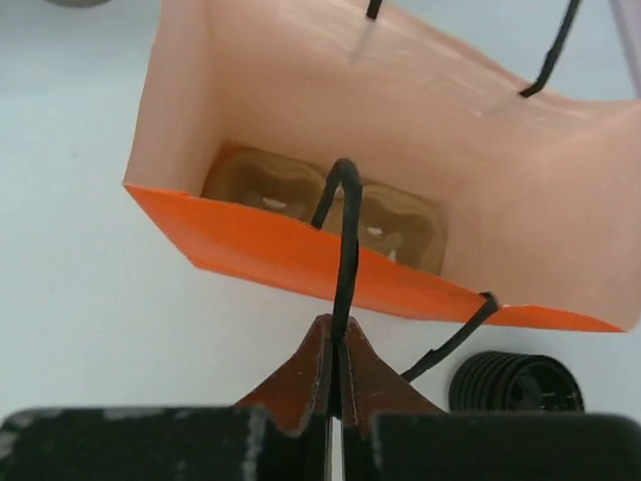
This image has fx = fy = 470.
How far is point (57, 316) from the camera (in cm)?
38.9
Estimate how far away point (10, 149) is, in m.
0.395
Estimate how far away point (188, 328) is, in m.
0.409
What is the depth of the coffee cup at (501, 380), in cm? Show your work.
Physical span ~ 10.7 cm
Edges: (450, 380), (576, 380)
Span in the image = 576 - 450 = 126 px
Depth = focal length * physical span / span in the image = 470 * 10.7 / 126 = 39.9 cm
